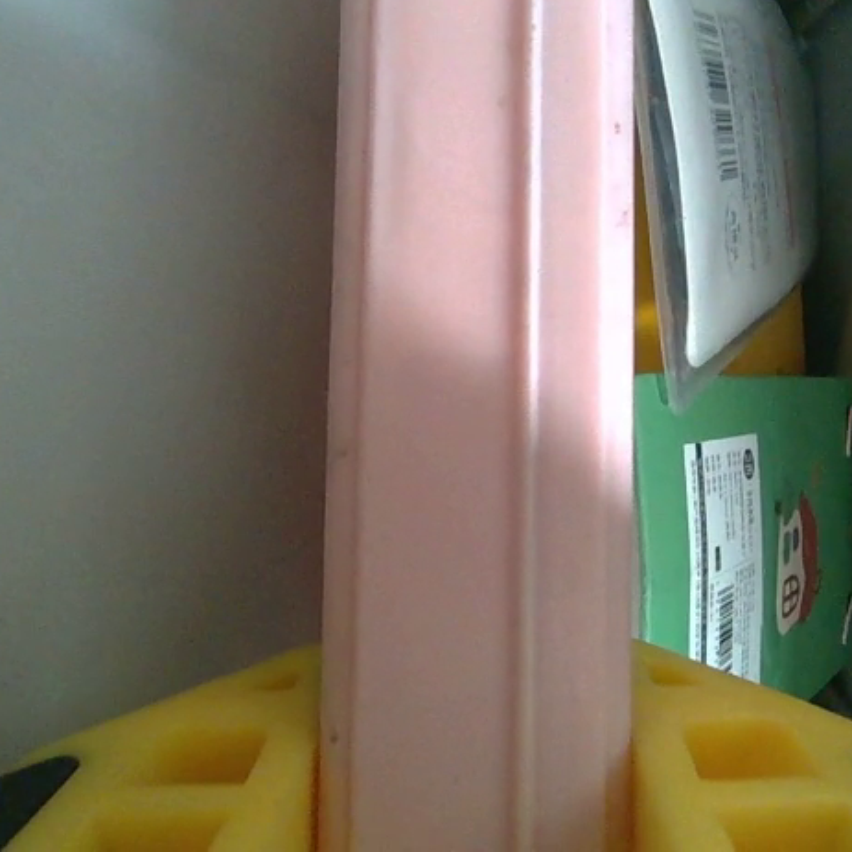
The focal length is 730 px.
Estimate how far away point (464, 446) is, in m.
0.07
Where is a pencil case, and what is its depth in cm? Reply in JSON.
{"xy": [477, 339], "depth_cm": 6.7}
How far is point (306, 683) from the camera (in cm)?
7.8
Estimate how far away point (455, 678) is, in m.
0.06
